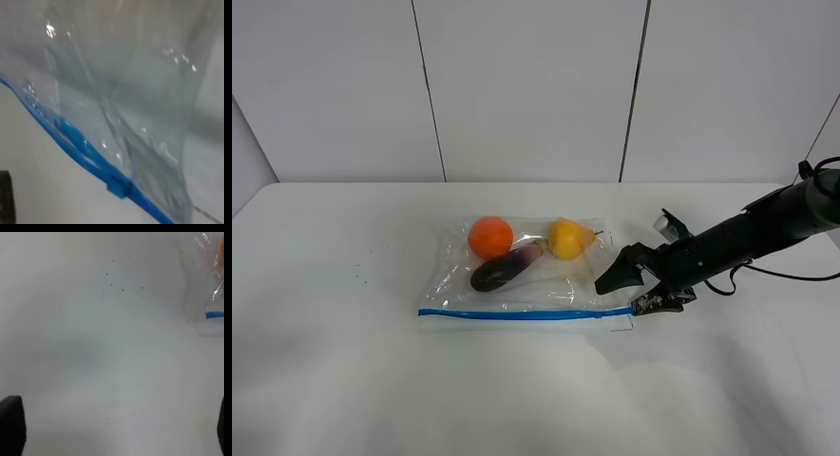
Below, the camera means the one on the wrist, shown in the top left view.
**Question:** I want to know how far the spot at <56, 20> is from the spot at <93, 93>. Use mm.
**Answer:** It comes to 66 mm.

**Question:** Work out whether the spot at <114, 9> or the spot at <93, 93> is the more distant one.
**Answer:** I'd go with the spot at <93, 93>.

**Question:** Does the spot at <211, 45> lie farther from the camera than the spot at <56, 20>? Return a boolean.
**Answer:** false

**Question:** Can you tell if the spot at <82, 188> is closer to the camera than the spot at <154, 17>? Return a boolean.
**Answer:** false

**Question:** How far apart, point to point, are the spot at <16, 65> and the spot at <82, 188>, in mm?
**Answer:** Straight line: 129 mm.

